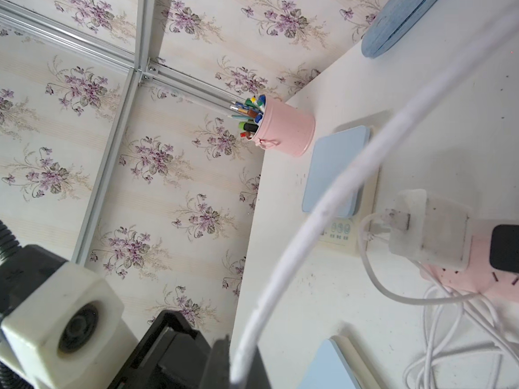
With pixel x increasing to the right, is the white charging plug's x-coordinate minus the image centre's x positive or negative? Positive.
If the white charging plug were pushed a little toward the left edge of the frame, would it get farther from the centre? No.
